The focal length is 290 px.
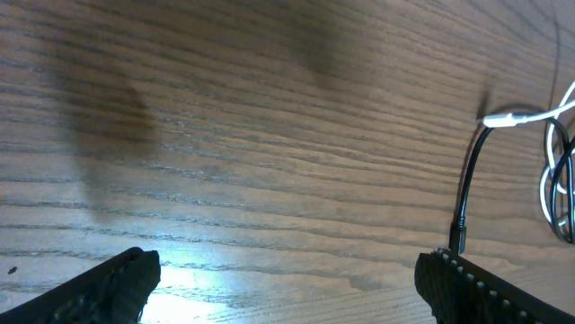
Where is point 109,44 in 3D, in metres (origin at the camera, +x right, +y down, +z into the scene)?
(-0.072, -0.047, 0.115)

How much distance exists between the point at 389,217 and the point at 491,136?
0.108m

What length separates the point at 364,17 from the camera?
0.158 metres

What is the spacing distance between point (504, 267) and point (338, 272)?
187 mm

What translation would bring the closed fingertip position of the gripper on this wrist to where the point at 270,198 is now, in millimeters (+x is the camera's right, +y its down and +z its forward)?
(-9, -14, 62)

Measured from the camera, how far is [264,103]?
5.72 inches

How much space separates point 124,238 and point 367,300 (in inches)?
6.27

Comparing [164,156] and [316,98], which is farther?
[316,98]

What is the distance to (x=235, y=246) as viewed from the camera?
0.155 meters

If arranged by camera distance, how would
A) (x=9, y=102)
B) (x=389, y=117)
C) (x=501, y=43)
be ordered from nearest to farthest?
(x=9, y=102) → (x=389, y=117) → (x=501, y=43)

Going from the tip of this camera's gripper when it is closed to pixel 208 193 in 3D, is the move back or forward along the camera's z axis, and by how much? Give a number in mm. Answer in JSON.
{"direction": "forward", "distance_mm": 48}

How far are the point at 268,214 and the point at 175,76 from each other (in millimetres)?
82

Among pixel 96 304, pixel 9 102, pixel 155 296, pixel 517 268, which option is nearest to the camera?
pixel 96 304

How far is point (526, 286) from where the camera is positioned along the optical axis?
290 millimetres

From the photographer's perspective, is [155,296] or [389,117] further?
[389,117]

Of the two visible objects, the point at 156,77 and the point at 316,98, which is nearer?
the point at 156,77

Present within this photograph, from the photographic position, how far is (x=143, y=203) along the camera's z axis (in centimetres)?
13.2

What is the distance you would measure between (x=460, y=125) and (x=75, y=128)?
0.739 feet

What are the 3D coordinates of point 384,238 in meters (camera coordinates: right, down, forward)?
(0.064, 0.051, 0.197)

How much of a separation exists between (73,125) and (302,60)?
0.346 ft

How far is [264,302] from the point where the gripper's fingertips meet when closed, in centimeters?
8.9

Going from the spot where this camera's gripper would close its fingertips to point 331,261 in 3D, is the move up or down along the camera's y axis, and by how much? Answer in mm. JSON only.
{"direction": "down", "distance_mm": 28}

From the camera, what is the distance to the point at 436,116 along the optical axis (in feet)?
0.635

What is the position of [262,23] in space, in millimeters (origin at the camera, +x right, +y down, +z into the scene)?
(-13, -65, 137)

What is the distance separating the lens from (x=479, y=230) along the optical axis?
23.9 cm

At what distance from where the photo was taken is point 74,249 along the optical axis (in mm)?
125

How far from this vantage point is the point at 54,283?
124 mm
